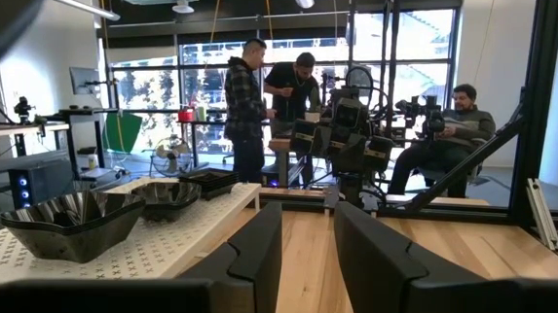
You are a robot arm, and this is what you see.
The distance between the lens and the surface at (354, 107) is 58 centimeters.
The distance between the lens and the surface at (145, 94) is 468 centimeters.
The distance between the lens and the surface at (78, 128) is 397 centimeters.
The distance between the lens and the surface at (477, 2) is 372 centimeters.
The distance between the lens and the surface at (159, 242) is 30 centimeters.
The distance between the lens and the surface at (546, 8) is 62 centimeters.
